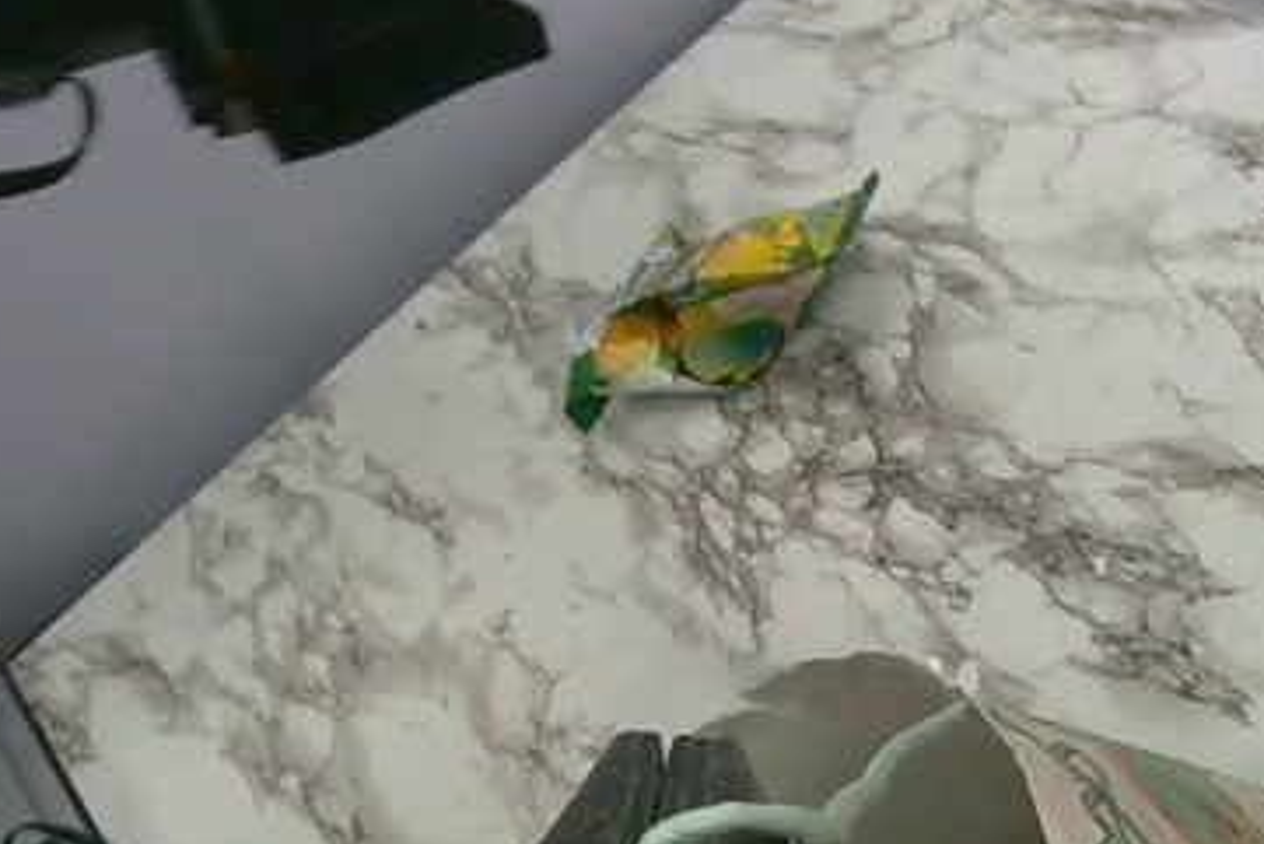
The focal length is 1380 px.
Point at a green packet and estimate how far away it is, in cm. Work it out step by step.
Location: (702, 316)
Edge pixels: (707, 239), (745, 381)
Apparent span = sqrt((745 - 707)^2 + (381 - 239)^2) = 147 px
Physical span ≈ 7.3 cm
Depth = focal length * physical span / apparent span = 1380 * 7.3 / 147 = 68.5 cm
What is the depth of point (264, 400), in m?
0.845
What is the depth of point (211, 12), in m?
0.335
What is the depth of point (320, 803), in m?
0.640
